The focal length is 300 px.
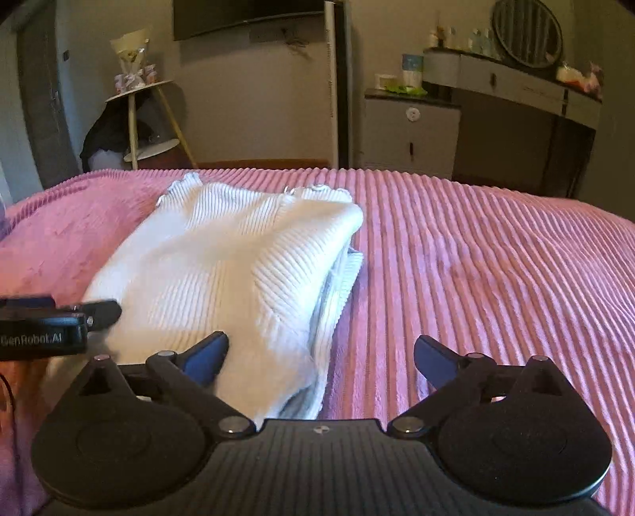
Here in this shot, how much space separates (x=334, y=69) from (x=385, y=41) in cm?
34.0

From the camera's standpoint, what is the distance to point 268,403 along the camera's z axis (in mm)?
110

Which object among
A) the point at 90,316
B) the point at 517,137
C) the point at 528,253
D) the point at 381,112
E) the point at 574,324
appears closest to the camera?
the point at 90,316

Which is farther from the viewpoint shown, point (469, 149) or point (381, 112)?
point (469, 149)

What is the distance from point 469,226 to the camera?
31.8cm

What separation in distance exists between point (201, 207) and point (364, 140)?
1056 mm

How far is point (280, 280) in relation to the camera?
16.8 centimetres

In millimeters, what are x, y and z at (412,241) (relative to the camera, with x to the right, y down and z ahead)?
(91, -30, 294)

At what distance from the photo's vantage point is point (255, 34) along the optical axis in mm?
1244

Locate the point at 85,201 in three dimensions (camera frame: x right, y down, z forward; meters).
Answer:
(-0.476, -0.139, 0.439)

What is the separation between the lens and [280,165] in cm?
177.9

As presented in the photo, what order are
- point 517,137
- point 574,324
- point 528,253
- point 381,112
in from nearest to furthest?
point 574,324 → point 528,253 → point 381,112 → point 517,137

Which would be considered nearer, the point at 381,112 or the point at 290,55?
the point at 381,112

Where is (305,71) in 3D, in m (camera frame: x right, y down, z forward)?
(-0.103, -1.113, 1.379)

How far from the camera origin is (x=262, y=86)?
1.459 m

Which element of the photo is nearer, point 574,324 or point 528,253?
point 574,324

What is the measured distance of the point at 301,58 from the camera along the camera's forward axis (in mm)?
1333

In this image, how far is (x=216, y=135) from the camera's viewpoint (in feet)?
5.505

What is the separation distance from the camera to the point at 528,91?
846 millimetres

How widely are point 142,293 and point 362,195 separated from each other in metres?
0.279

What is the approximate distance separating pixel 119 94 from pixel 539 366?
6.219 feet

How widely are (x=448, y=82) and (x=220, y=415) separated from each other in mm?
1329

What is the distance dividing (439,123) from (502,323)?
1.116 metres
